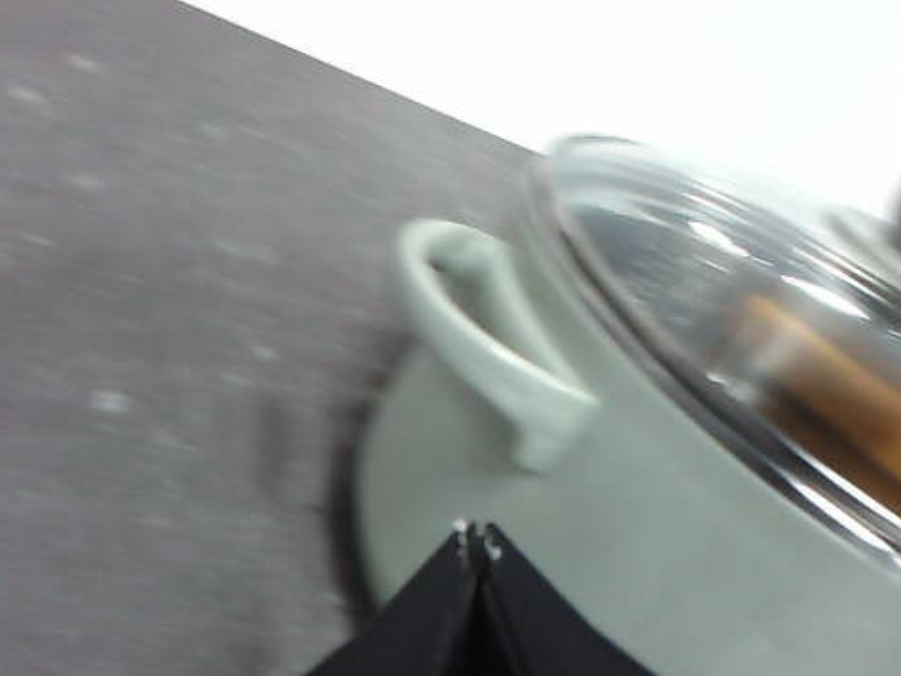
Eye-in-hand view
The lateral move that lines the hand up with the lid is 0.124 m to the right.
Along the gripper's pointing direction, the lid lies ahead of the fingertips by 0.117 m.
